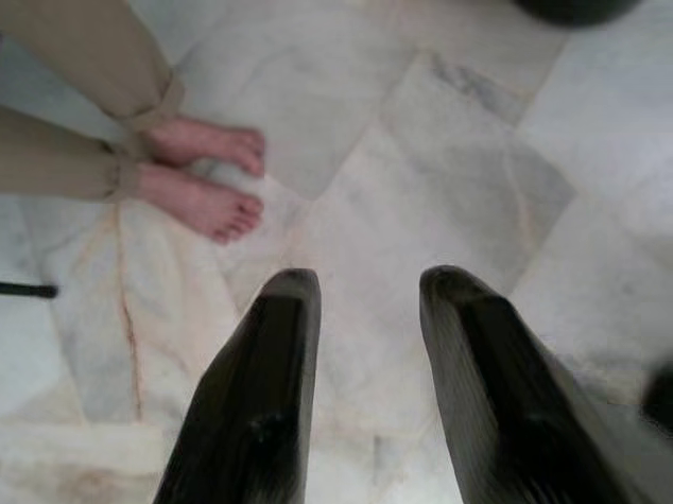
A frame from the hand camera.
Operator: What's the z-distance of point 255,183 from the camera? I need it in cm.
Robot: 72.9cm from the camera.
Operator: How far back from the lens is point 409,264? I need it in cm.
Robot: Maybe 66.9cm.
Operator: Depth estimate for point 416,206, please. I need it in cm.
Robot: Maybe 68.2cm.
Operator: For this image, is point 479,284 less than 3.6cm away from the camera? Return a boolean.
Robot: false
Operator: please estimate depth for point 168,311
I need it in cm.
Robot: Maybe 72.4cm.
Operator: Tell me the distance from the camera to point 118,146. I need it in cm.
Robot: 65.9cm from the camera.
Operator: Depth to point 518,281, please. I need it in cm.
Robot: Close to 64.0cm.
